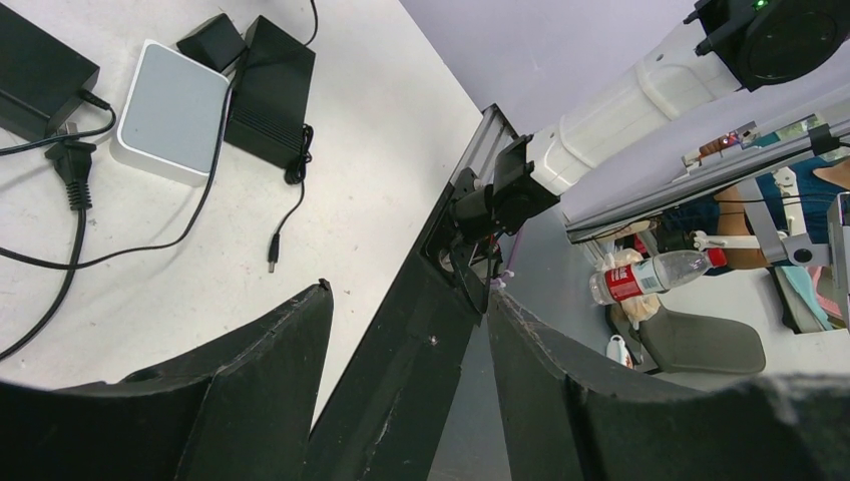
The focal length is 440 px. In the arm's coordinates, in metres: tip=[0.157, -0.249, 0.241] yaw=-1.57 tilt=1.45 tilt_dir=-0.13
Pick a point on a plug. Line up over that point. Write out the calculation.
Plug: pixel (69, 154)
Where the gripper would land: (170, 384)
Error right in the image ≈ -0.103 m
Error up in the image ≈ 0.127 m
Image right, in the arm's axes = (cos(yaw), sin(yaw)) = (cos(-1.57), sin(-1.57)) = (0.001, -1.000)
Image up, in the arm's axes = (-sin(yaw), cos(yaw)) = (1.000, 0.001)
Move = error right · image right + error up · image up = -0.103 · (0.001, -1.000) + 0.127 · (1.000, 0.001) = (0.127, 0.103) m
New position = tip + move = (0.157, -0.249) + (0.127, 0.103) = (0.284, -0.146) m
Distance to move = √(0.127² + 0.103²) = 0.164 m
Lined up already (within 0.02 m)? 0.164 ≥ 0.02, so no
